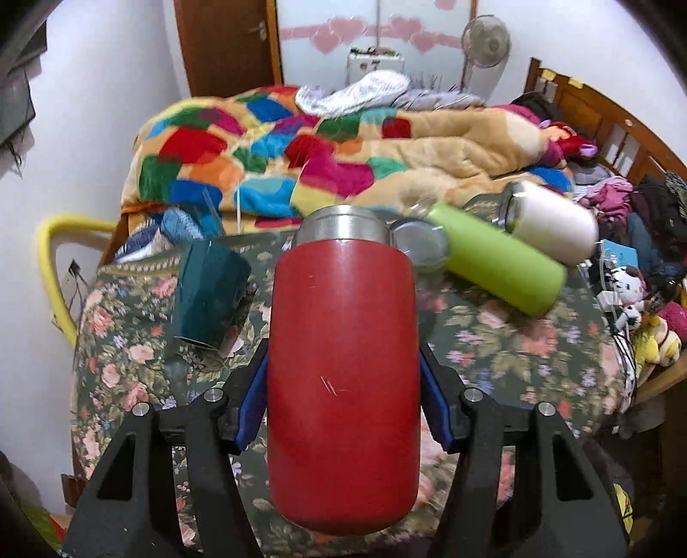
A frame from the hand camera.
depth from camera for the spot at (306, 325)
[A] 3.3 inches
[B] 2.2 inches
A
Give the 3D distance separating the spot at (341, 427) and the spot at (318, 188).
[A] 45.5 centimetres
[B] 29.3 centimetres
A
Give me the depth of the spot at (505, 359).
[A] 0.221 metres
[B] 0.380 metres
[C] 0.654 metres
A
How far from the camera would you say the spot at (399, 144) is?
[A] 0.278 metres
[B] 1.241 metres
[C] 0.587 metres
C
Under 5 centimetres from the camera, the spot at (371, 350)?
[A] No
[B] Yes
A
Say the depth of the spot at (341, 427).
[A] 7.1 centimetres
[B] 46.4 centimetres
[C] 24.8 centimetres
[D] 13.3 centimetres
A
